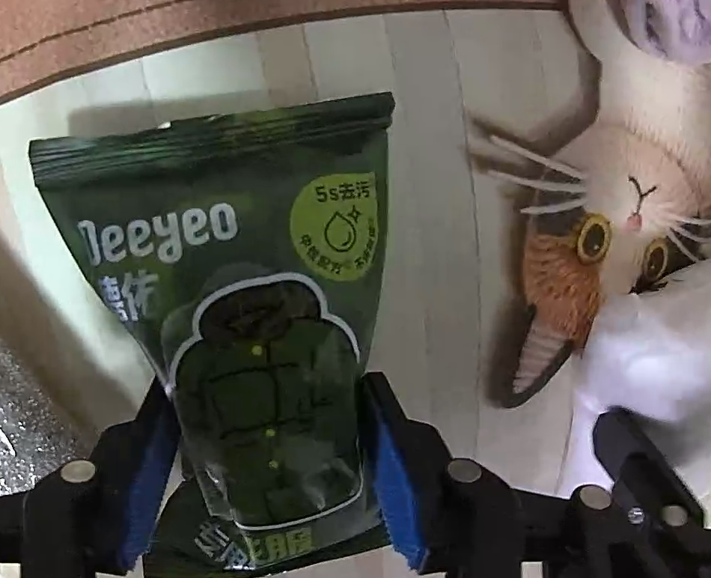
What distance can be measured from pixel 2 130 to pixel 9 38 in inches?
1.05

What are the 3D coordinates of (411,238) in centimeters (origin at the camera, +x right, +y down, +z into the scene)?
(1.7, -1.5, 13.8)

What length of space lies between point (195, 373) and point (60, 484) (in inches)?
1.39

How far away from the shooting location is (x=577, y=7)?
4.76 inches

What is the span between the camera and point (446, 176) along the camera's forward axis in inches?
5.28

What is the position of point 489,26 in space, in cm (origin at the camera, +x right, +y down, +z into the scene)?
(4.5, -7.8, 12.0)

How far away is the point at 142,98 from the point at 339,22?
2.25 inches

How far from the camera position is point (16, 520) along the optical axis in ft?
0.17

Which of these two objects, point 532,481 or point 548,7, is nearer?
point 548,7

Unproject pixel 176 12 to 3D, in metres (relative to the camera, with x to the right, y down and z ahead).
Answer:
(-0.044, -0.072, 0.096)

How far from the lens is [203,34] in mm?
101

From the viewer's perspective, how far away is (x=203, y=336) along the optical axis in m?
0.09

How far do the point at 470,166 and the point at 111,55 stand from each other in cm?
10.8

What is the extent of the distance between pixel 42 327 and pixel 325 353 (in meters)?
0.09

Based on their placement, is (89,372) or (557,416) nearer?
(89,372)

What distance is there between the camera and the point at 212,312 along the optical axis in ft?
0.28

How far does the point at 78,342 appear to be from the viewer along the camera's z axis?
11.9 centimetres

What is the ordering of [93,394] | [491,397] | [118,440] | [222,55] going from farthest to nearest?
[491,397]
[93,394]
[222,55]
[118,440]

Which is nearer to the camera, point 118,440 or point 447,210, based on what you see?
point 118,440

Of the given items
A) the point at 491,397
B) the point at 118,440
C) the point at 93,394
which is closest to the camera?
the point at 118,440

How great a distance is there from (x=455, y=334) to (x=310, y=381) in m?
0.07

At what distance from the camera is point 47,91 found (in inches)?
3.64

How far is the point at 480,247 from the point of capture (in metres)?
0.15
